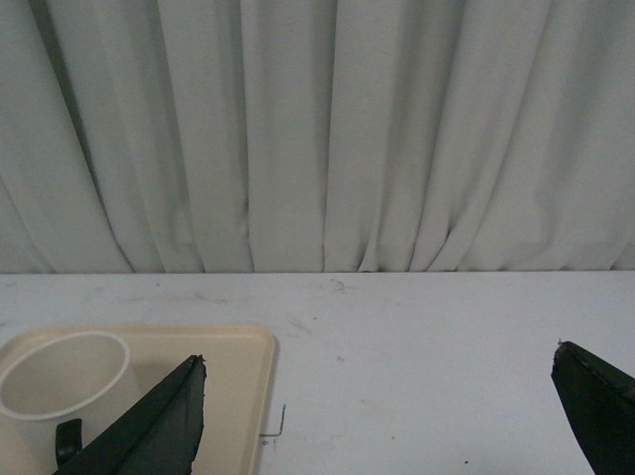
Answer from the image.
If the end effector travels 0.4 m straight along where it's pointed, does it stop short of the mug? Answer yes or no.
No
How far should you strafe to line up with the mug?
Left: 0.219 m
